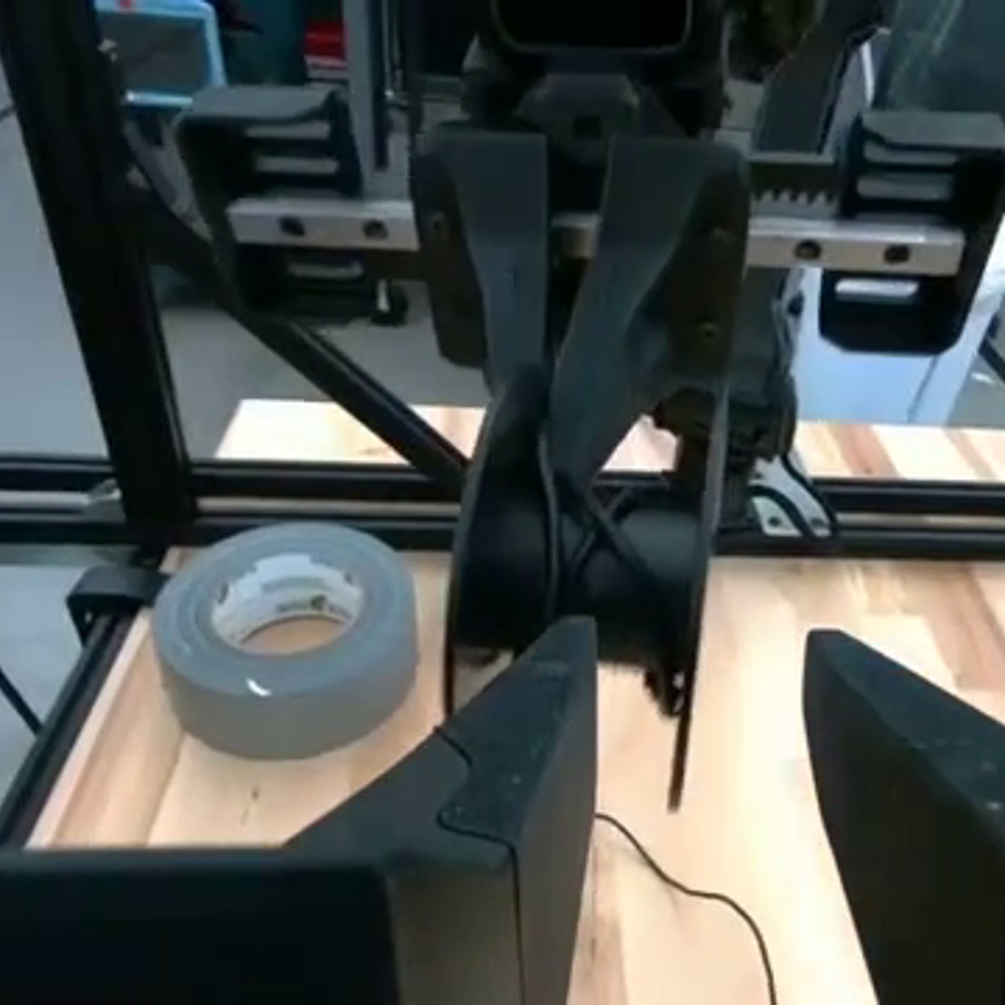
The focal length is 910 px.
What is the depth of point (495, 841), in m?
0.06
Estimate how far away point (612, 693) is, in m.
0.52
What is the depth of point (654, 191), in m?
0.18
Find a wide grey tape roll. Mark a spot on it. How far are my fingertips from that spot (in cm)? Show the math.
Where the fingertips would meet: at (708, 661), depth ≈ 10.9 cm
Wide grey tape roll: at (266, 707), depth ≈ 44.0 cm
Forward = object depth - fingertip depth = 44.0 - 10.9 = 33.1 cm
Right of the fingertips ≈ -18.4 cm
Down from the fingertips ≈ 7.9 cm
Straight-line distance = √(forward² + right² + down²) = √(33.1² + (-18.4)² + 7.9²) = 38.7 cm
